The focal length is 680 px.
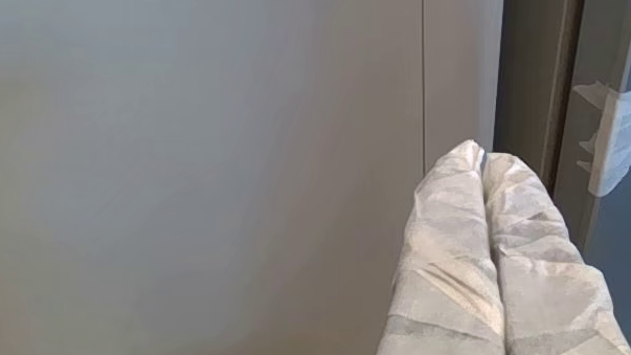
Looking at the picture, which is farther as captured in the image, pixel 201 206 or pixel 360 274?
pixel 360 274

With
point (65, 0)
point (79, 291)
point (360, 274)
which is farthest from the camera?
point (360, 274)

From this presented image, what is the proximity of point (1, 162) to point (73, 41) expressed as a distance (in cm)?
7.0

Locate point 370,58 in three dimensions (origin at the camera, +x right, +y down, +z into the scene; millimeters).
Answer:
(35, -73, 418)

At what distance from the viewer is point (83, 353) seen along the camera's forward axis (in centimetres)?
43.9

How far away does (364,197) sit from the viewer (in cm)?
48.5

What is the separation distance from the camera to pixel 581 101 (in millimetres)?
469

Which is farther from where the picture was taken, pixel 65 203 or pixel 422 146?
pixel 422 146

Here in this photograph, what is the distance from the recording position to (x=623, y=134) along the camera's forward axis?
45.7 cm

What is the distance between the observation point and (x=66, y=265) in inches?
15.60

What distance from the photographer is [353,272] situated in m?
0.526

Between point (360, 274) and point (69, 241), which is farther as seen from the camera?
point (360, 274)

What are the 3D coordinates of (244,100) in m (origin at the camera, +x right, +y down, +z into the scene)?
(-0.037, -0.043, 0.390)

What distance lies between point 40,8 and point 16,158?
0.247ft

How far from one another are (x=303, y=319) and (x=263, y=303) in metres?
0.050

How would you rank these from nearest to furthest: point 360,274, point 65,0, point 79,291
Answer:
point 65,0, point 79,291, point 360,274

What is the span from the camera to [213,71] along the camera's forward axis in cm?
37.1

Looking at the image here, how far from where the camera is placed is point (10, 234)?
0.371 metres

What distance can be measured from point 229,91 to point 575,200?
29.0 centimetres

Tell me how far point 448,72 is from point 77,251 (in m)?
0.256

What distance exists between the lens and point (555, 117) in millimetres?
494

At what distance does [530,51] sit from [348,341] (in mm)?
285

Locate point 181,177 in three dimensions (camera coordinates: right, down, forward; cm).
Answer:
(-7.3, 0.1, 39.9)
